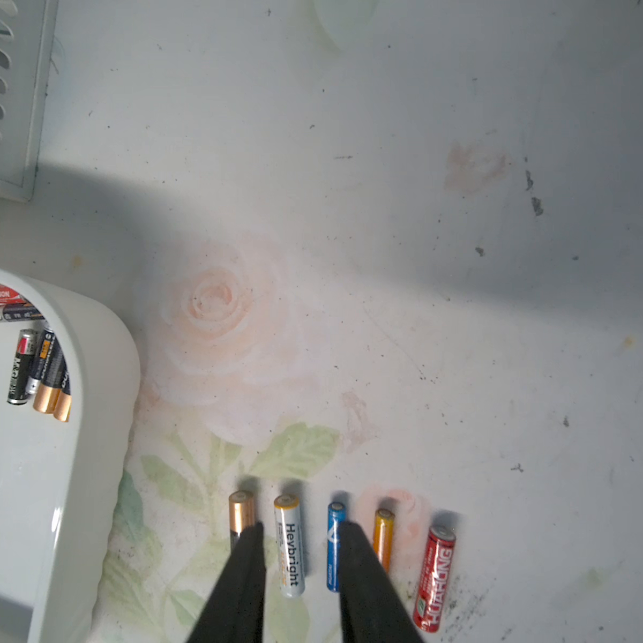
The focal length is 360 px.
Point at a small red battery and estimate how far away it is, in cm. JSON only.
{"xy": [439, 554], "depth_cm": 18.4}
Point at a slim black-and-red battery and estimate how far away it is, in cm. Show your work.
Position in the image: (24, 346)
Endpoints: (17, 405), (28, 328)
Span in the image = sqrt((28 - 17)^2 + (405 - 328)^2) = 78 px
Real span ≈ 4.5 cm
Depth = focal length * real span / span in the image = 360 * 4.5 / 78 = 20.8 cm
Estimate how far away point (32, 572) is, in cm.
23.4
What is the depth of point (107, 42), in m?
0.211
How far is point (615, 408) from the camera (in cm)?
18.0
